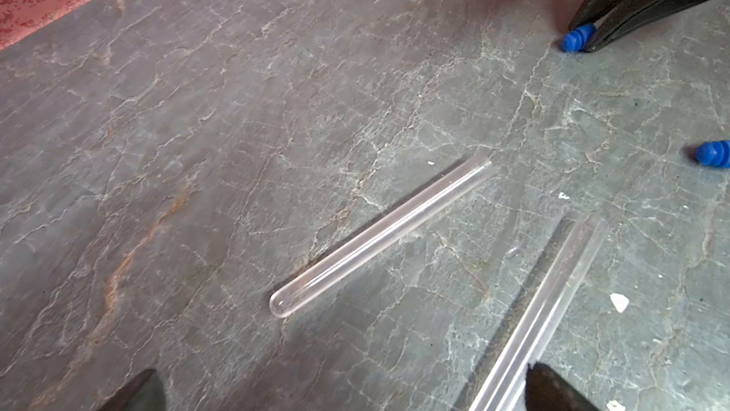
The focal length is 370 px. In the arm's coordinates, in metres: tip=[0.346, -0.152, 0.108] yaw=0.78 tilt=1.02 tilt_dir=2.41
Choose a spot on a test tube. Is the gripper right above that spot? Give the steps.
Test tube: pixel (472, 172)
Going straight down, the gripper lands at: (365, 401)
Offset right in the picture: about 0.073 m
Offset up in the picture: about 0.118 m
Picture right, in the arm's axes = (cos(yaw), sin(yaw)) = (cos(0.78), sin(0.78)) = (0.711, 0.703)
Picture up, in the arm's axes = (-sin(yaw), cos(yaw)) = (-0.703, 0.711)
Move = offset right * picture right + offset up * picture up = 0.073 * (0.711, 0.703) + 0.118 * (-0.703, 0.711) = (-0.031, 0.135) m
New position = tip + move = (0.346, -0.152) + (-0.031, 0.135) = (0.315, -0.017) m
Length of the move = sqrt((-0.031)^2 + 0.135^2) = 0.139 m
Lined up (within 0.02 m)? 0.139 >= 0.02, so no
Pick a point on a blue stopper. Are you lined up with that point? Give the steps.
Blue stopper: pixel (728, 154)
Going straight down, the gripper lands at: (365, 401)
Offset right in the picture: about 0.219 m
Offset up in the picture: about 0.116 m
Picture right, in the arm's axes = (cos(yaw), sin(yaw)) = (cos(0.78), sin(0.78)) = (0.711, 0.703)
Picture up, in the arm's axes = (-sin(yaw), cos(yaw)) = (-0.703, 0.711)
Move = offset right * picture right + offset up * picture up = 0.219 * (0.711, 0.703) + 0.116 * (-0.703, 0.711) = (0.074, 0.236) m
New position = tip + move = (0.346, -0.152) + (0.074, 0.236) = (0.420, 0.084) m
Length of the move = sqrt(0.074^2 + 0.236^2) = 0.247 m
Lined up (within 0.02 m)? 0.247 >= 0.02, so no
